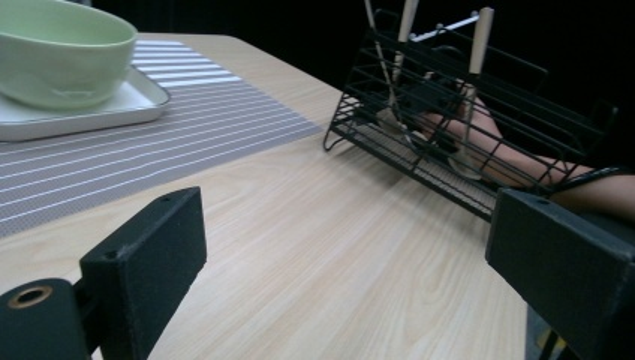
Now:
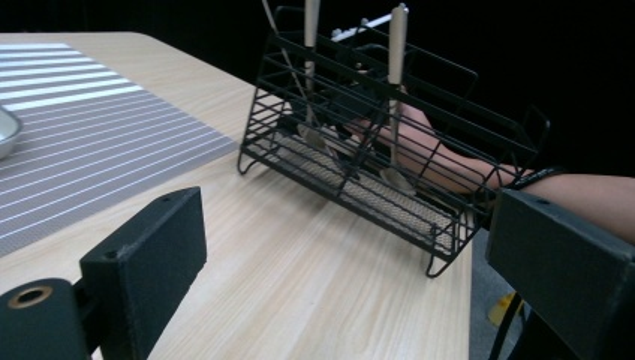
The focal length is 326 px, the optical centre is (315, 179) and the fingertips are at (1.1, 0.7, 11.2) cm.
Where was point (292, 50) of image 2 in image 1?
[387, 45]
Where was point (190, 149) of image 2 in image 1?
[284, 127]
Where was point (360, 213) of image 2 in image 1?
[431, 187]
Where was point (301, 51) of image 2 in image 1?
[395, 46]
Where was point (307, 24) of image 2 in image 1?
[403, 22]
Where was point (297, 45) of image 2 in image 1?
[392, 40]
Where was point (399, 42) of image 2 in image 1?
[483, 35]
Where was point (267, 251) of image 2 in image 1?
[348, 211]
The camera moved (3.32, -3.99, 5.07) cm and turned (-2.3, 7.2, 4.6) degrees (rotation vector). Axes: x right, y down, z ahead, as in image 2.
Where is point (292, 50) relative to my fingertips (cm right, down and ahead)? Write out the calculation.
Same point in image 1: (387, 45)
Lens distortion: small
Corrected for the turn = (387, 45) rotated by (2.3, -7.2, -4.6) degrees = (334, 28)
Disparity in x = 334 - 292 = 42 px
Pixels from centre = 334 - 315 = 19 px
Depth = (focal length * move right - pixels from centre * move ahead) / disparity = (326 * 3.32 - 19 * 5.07) / 42 = (1082.32 - 96.33) / 42 = 985.99 / 42 = 23.5 cm
Right of the camera = (x - centre x) * depth / focal length = (292 - 315) * 23.5 / 326 = -1.7 cm
Down from the camera = (y - centre y) * depth / focal length = (50 - 179) * 23.5 / 326 = -9.3 cm
Offset = (right, down, depth) - fingertips = (-1.7, -9.3, 23.5) - (1.1, 0.7, 11.2) = (-2.8, -10.0, 12.3) cm
Between the fingers? no
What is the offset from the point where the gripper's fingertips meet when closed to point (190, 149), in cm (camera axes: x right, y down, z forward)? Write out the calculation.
Same point in image 1: (284, 127)
Lens distortion: small
Corrected for the turn = (284, 127) rotated by (2.3, -7.2, -4.6) degrees = (237, 117)
Disparity in x = 237 - 190 = 47 px
Pixels from centre = 237 - 315 = -78 px
Depth = (focal length * move right - pixels from centre * move ahead) / disparity = (326 * 3.32 - (-78) * 5.07) / 47 = (1082.32 - (-395.46)) / 47 = 1477.78 / 47 = 31.4 cm
Right of the camera = (x - centre x) * depth / focal length = (190 - 315) * 31.4 / 326 = -12.0 cm
Down from the camera = (y - centre y) * depth / focal length = (149 - 179) * 31.4 / 326 = -2.9 cm
Offset = (right, down, depth) - fingertips = (-12.0, -2.9, 31.4) - (1.1, 0.7, 11.2) = (-13.1, -3.6, 20.2) cm
Between the fingers? no
